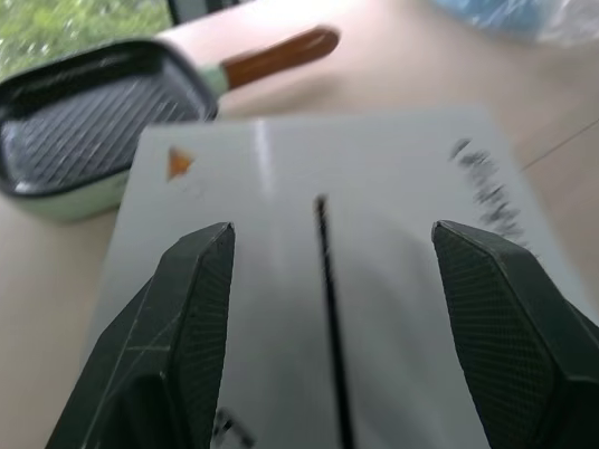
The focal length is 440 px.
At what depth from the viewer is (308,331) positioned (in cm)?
10.7

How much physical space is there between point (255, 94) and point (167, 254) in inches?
13.07

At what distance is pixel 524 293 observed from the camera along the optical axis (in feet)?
0.226

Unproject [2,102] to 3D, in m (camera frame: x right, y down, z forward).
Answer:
(-0.227, -0.094, 0.327)

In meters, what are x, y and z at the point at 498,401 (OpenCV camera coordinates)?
(0.033, 0.030, 0.074)

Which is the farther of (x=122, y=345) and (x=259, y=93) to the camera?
(x=259, y=93)

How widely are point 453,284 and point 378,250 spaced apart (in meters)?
0.028

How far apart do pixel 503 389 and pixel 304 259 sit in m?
0.059

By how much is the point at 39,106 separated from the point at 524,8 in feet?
1.538

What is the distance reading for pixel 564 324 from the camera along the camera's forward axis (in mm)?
64

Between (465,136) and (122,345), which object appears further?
(465,136)

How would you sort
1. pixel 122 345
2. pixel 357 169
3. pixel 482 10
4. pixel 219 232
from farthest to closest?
pixel 482 10 > pixel 357 169 > pixel 219 232 > pixel 122 345

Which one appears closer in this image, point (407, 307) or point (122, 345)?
point (122, 345)

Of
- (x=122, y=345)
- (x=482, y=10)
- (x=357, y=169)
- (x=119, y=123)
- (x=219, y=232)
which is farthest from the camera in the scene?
(x=482, y=10)

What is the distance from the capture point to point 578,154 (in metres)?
0.328

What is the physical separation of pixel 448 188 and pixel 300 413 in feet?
0.271

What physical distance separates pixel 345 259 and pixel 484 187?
0.177ft

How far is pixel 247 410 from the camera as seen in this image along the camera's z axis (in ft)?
0.279

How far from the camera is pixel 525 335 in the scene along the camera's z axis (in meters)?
0.065

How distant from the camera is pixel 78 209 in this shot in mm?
280

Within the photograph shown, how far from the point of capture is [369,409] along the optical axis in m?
0.089

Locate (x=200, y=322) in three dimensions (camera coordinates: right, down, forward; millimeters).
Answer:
(-17, 16, 74)

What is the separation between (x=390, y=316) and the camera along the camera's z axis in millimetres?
109
